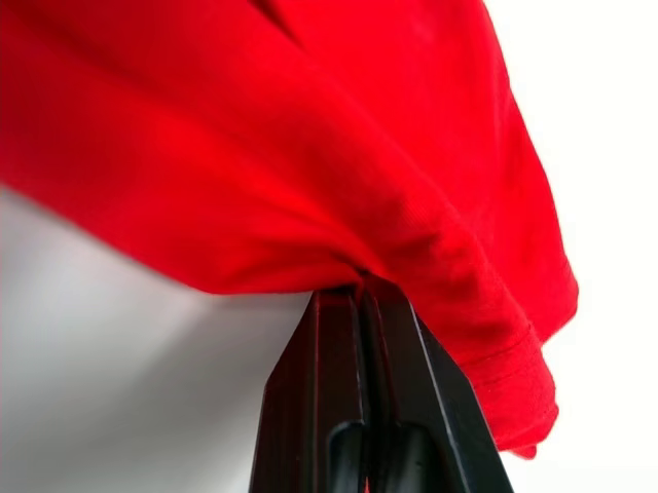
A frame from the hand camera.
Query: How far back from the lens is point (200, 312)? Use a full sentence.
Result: The estimated depth of point (200, 312) from the camera is 3.2 in.
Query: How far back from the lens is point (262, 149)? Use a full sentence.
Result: The estimated depth of point (262, 149) from the camera is 2.8 in.
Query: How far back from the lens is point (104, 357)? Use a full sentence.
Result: The estimated depth of point (104, 357) from the camera is 3.0 in.
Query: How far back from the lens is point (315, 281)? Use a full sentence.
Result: The estimated depth of point (315, 281) from the camera is 3.2 in.
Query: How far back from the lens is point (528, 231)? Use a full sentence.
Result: The estimated depth of point (528, 231) from the camera is 4.7 in.
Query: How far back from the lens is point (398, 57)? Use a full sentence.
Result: The estimated depth of point (398, 57) from the camera is 3.4 in.
